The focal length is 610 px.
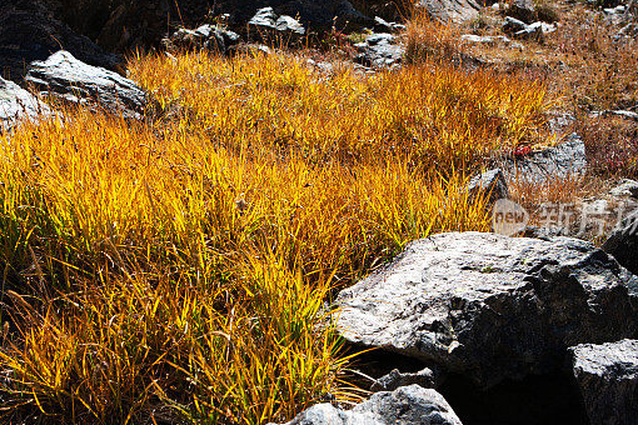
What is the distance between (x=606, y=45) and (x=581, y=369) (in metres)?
7.63

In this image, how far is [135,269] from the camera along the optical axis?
10.9 feet

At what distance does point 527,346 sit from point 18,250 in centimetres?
283

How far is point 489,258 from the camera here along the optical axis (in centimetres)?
347

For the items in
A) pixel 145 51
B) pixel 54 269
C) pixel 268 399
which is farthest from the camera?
pixel 145 51

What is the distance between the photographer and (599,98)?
7788 mm

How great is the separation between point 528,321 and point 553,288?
230 millimetres

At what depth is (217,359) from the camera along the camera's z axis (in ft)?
9.23

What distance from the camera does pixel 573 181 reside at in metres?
5.47

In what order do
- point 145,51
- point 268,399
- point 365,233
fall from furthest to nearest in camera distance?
point 145,51 > point 365,233 > point 268,399

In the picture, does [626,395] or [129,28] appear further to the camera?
[129,28]

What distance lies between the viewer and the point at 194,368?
2838 millimetres

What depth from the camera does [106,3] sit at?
25.9 ft

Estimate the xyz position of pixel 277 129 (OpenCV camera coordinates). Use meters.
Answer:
(-0.40, -0.78, 5.78)

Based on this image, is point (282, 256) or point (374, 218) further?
point (374, 218)

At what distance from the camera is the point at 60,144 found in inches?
157

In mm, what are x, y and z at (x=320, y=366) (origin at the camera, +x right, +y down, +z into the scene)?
(5, 707, 2816)

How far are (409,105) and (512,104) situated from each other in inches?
48.0

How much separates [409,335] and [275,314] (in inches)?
26.0

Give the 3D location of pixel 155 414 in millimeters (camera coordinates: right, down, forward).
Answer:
(-758, 937, 2790)

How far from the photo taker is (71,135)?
13.7 feet

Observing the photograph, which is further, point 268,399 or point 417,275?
point 417,275

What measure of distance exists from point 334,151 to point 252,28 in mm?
4410
